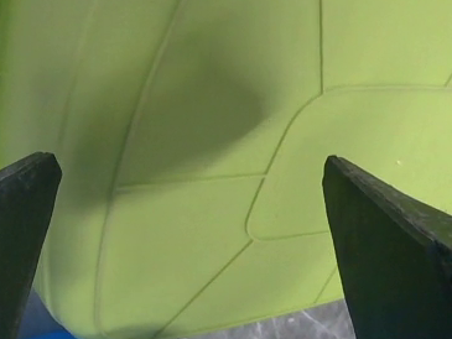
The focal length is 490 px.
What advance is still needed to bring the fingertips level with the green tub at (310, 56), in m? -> 0.037
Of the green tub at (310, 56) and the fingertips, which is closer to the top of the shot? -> the green tub at (310, 56)
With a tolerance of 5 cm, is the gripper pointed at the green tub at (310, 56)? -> yes
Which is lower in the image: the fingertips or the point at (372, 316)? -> the point at (372, 316)
